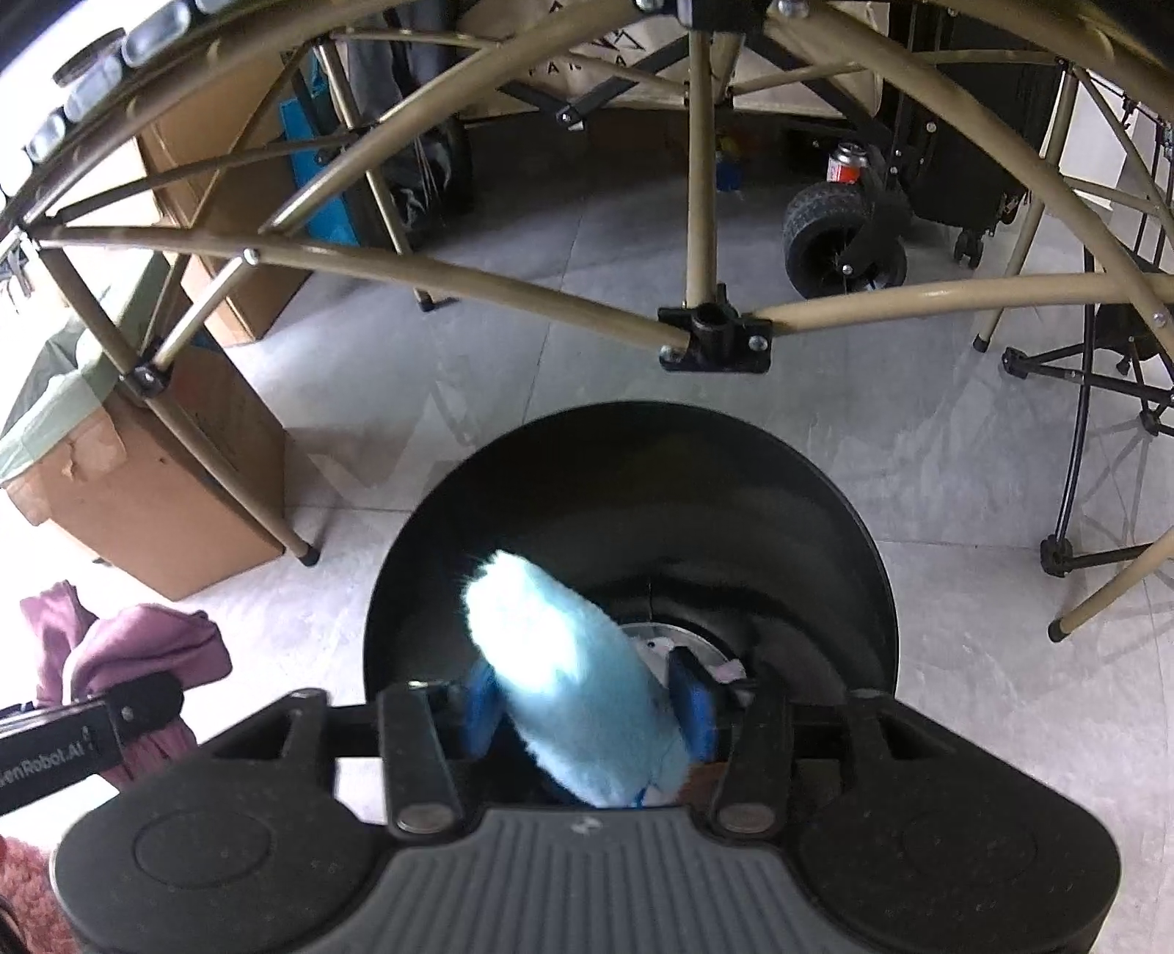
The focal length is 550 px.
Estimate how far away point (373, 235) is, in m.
0.77
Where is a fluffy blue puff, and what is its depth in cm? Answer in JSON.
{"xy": [585, 704], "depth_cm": 11.3}
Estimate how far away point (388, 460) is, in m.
0.62
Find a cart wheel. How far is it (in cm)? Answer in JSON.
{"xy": [825, 216], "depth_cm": 54.5}
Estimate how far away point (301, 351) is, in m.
0.77
